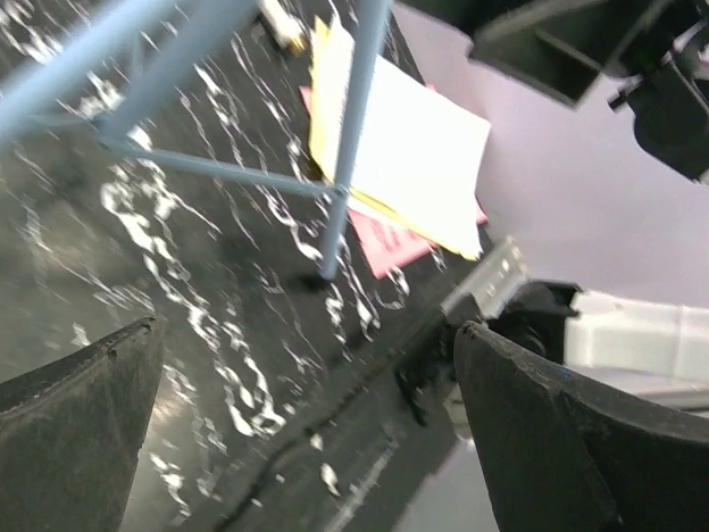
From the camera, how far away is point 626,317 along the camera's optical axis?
0.442 meters

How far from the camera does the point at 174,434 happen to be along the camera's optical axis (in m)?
0.315

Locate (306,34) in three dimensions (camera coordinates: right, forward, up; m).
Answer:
(-0.054, 0.543, 0.256)

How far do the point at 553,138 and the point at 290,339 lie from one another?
494 millimetres

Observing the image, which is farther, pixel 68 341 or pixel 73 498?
pixel 68 341

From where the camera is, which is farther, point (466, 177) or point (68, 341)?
point (466, 177)

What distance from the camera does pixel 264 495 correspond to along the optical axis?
1.174 ft

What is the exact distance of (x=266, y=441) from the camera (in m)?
0.369

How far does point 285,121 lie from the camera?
47.9 centimetres

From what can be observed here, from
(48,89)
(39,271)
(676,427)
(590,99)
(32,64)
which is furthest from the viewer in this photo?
(590,99)

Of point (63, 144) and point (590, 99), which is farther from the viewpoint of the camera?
point (590, 99)

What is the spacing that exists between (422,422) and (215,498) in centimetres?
24.6

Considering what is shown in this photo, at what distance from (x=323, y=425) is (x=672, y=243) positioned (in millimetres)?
535

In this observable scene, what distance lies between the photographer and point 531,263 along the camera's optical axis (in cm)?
78.5

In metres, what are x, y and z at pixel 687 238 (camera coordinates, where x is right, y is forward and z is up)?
(0.425, 0.660, 0.035)

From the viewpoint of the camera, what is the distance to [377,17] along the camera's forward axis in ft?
0.686

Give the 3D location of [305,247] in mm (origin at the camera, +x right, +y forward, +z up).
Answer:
(-46, 453, 17)

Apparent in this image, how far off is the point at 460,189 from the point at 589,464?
647 millimetres

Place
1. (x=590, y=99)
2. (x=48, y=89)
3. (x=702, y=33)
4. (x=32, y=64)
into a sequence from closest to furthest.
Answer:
(x=48, y=89), (x=32, y=64), (x=702, y=33), (x=590, y=99)

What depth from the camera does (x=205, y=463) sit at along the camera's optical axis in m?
0.325

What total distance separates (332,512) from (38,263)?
0.291m

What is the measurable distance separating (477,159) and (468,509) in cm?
46.8

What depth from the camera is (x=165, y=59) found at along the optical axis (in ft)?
0.769
